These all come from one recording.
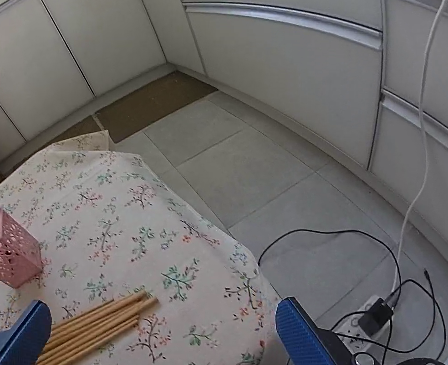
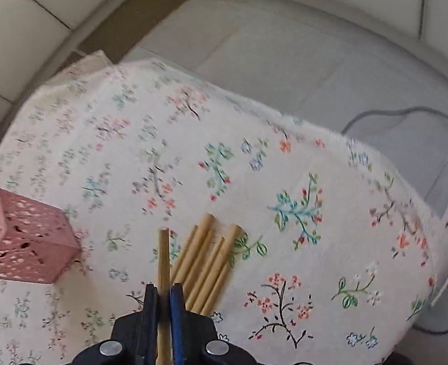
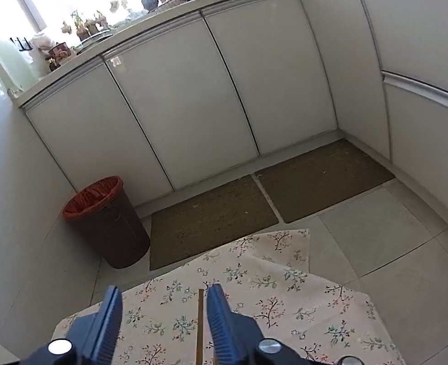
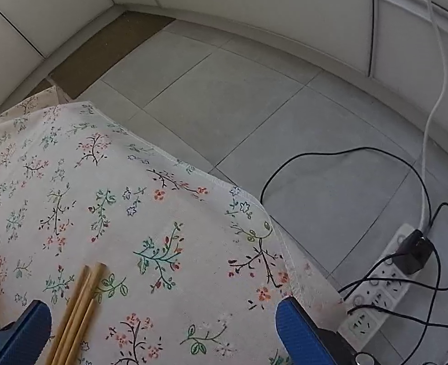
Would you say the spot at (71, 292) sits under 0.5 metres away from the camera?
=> yes
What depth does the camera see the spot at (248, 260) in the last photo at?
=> approximately 0.196 metres
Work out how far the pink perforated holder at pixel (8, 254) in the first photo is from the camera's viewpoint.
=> approximately 0.296 metres
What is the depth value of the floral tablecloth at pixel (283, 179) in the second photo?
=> approximately 0.224 metres
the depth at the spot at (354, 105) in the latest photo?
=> approximately 0.562 metres
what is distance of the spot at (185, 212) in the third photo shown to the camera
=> approximately 1.202 metres
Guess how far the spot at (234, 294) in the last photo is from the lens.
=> approximately 0.185 metres
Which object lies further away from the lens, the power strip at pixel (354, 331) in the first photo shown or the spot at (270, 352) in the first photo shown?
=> the power strip at pixel (354, 331) in the first photo shown
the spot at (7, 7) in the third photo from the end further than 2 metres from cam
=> no
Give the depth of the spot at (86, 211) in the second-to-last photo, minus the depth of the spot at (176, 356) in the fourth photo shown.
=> 0.689 metres
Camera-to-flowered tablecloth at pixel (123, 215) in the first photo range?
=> approximately 0.396 metres
